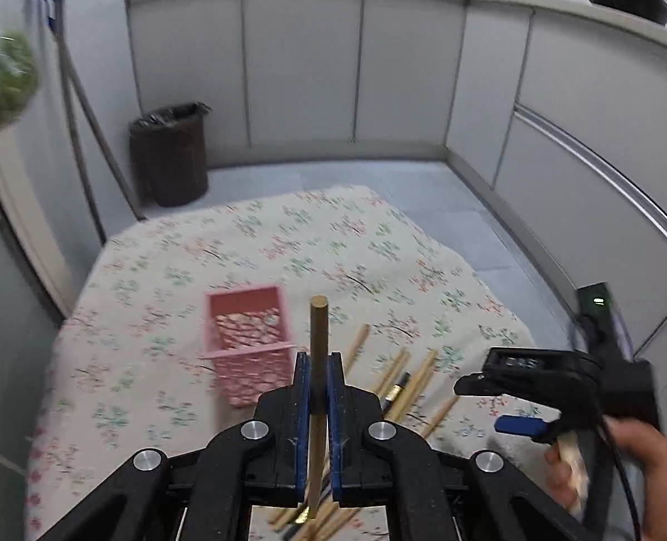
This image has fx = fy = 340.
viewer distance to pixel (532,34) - 27.8in
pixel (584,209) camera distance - 27.4in
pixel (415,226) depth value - 23.4in
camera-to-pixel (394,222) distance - 22.7in
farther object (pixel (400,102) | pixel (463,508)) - Pixel (400,102)
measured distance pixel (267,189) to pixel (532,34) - 40.7in
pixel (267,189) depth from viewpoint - 46.5in
